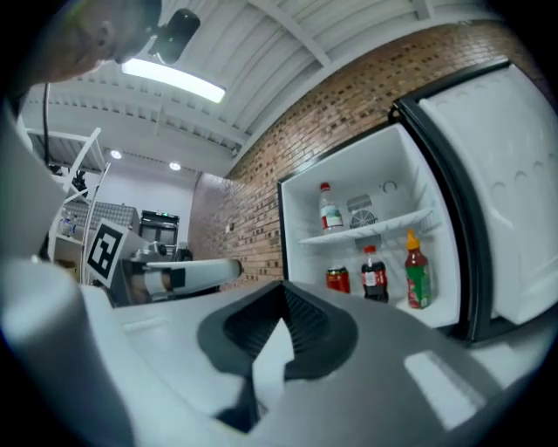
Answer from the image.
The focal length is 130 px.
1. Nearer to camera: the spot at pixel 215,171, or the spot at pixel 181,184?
It looks like the spot at pixel 215,171 is nearer.
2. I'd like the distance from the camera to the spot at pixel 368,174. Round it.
I'd estimate 0.4 meters.
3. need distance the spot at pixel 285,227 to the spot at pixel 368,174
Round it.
That's roughly 0.3 meters.
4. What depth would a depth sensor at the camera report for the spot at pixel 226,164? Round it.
About 2.0 meters from the camera.
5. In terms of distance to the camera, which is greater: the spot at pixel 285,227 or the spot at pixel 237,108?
The spot at pixel 237,108 is more distant.
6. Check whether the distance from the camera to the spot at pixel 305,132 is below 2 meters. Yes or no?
Yes
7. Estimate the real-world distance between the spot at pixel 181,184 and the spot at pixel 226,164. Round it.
Somewhere around 4.5 meters.
